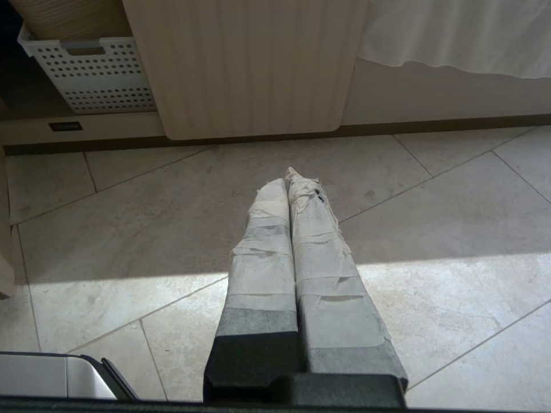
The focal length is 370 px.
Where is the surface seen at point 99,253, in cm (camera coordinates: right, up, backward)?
(-37.7, -10.1, -77.6)

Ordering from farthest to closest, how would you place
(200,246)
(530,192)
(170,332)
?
(530,192)
(200,246)
(170,332)

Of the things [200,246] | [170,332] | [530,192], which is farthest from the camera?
[530,192]

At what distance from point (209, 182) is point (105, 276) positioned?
12.13 inches

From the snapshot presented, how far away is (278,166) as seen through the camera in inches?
35.75

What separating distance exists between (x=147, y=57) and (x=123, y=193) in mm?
325

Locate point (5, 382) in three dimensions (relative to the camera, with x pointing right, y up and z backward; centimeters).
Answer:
(-31.2, -20.3, -41.1)

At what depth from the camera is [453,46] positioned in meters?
0.733

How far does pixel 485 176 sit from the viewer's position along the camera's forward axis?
2.945 ft

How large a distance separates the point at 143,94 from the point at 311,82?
1.277ft

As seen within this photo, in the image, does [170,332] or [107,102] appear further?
[107,102]

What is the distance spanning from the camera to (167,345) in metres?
0.677

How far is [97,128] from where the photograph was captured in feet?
2.801

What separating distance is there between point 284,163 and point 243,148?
0.373 feet

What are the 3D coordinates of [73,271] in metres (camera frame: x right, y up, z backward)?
(-0.422, -0.135, -0.754)

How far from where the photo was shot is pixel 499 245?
2.627 ft

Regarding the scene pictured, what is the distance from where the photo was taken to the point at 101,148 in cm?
92.0

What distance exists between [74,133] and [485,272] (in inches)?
37.49

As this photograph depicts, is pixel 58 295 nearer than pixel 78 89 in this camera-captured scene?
Yes

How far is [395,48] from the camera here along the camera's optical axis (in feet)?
2.348

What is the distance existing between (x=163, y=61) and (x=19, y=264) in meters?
0.522

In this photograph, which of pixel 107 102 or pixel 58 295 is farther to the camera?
pixel 107 102

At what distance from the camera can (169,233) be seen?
2.638ft
